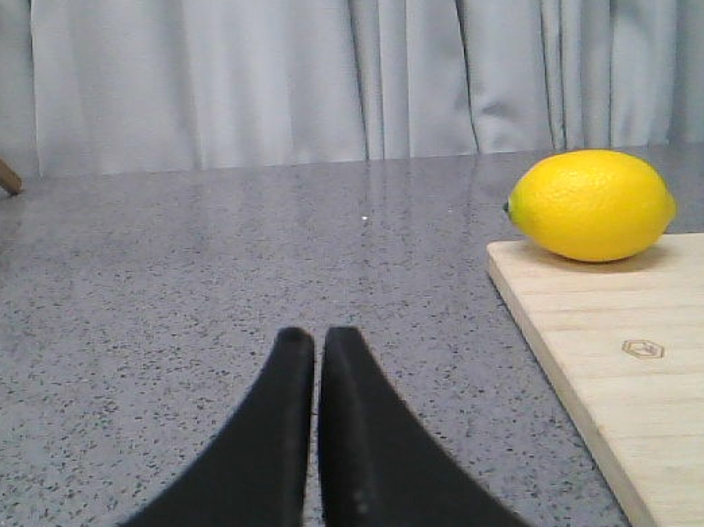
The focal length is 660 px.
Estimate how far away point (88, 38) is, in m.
0.710
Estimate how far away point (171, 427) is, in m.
0.296
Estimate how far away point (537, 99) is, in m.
0.726
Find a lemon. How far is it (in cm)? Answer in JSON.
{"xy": [591, 206], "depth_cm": 36.5}
